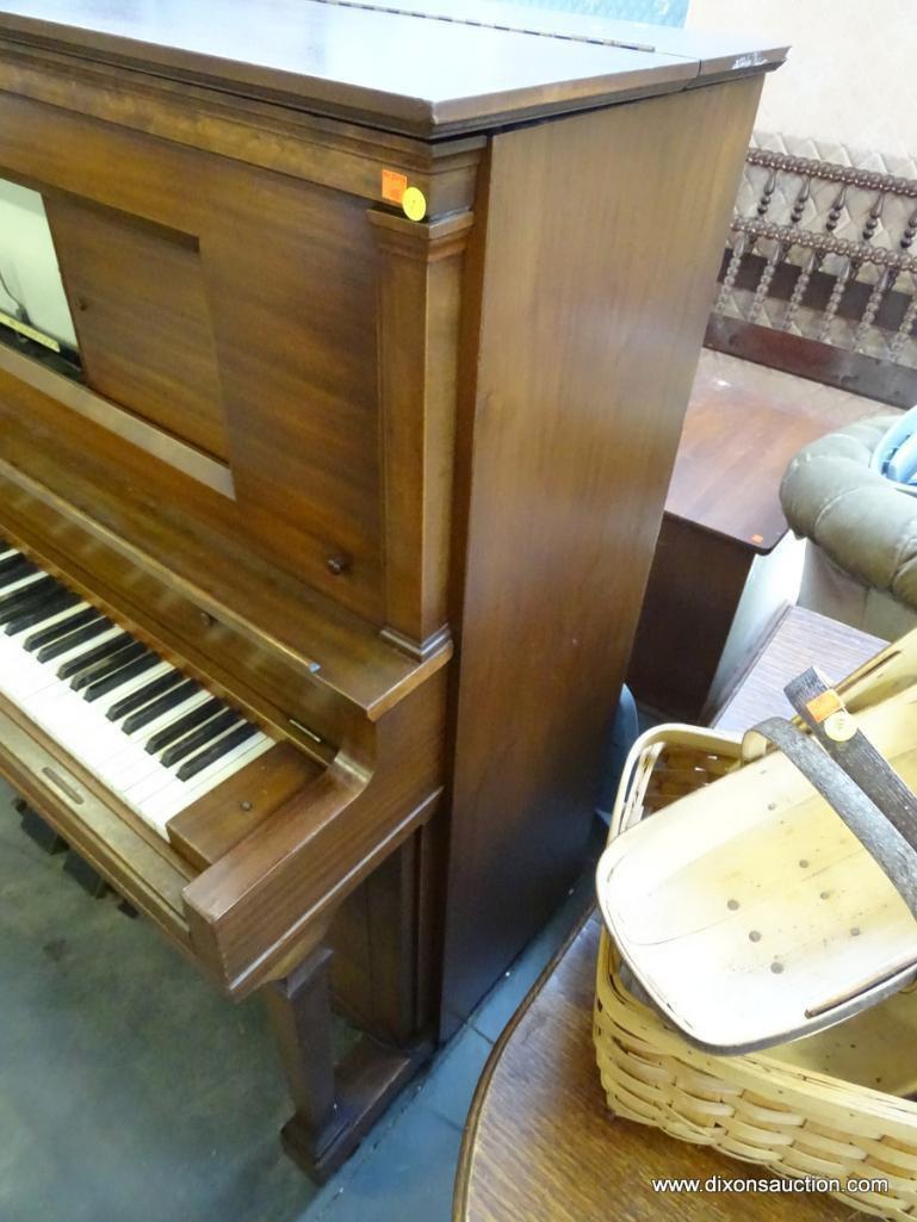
> Distance of the black piano key near 216,750 from the lens? A rough figure will do.
0.96 m
> I want to know how far the white piano key near 199,783 is from the camera. A rough figure will do.
0.94 m
> Check whether the black piano key near 216,750 measures more than 0.03 m from side to side.
No
